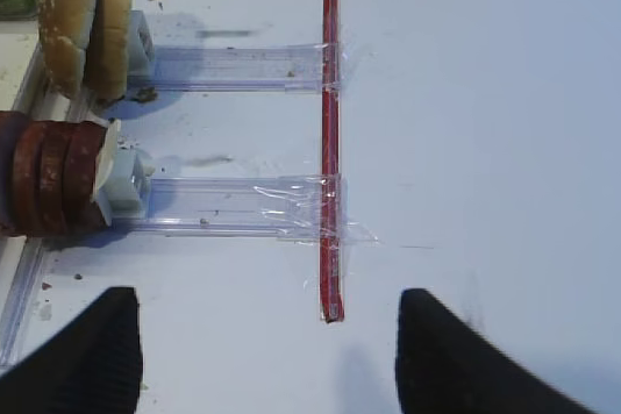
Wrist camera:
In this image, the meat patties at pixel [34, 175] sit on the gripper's left.
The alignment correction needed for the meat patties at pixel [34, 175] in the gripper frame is 106 millimetres to the left and 21 millimetres down.
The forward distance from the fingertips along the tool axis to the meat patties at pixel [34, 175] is 142 millimetres.
